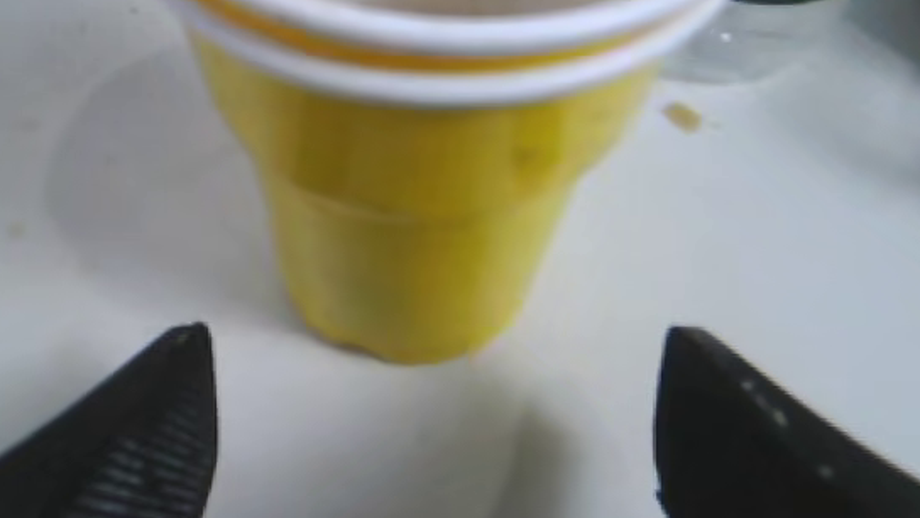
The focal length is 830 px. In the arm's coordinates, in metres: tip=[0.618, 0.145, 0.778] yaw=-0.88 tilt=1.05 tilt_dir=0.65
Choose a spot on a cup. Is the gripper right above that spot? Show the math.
Cup: at (418, 242)
Where the gripper would land: (425, 448)
Gap right in the picture ≈ -0.004 m
Gap up in the picture ≈ 0.011 m
Picture right, in the arm's axes = (cos(yaw), sin(yaw)) = (cos(-0.88), sin(-0.88)) = (0.637, -0.771)
Picture up, in the arm's axes = (-sin(yaw), cos(yaw)) = (0.771, 0.637)
Move = gap right × picture right + gap up × picture up = -0.004 × (0.637, -0.771) + 0.011 × (0.771, 0.637) = (0.006, 0.010) m
Target = tip + move = (0.618, 0.145) + (0.006, 0.010) = (0.624, 0.155) m
Length of the move = √(0.006² + 0.010²) = 0.012 m
Lined up (within 0.02 m)? 0.012 < 0.02, so yes
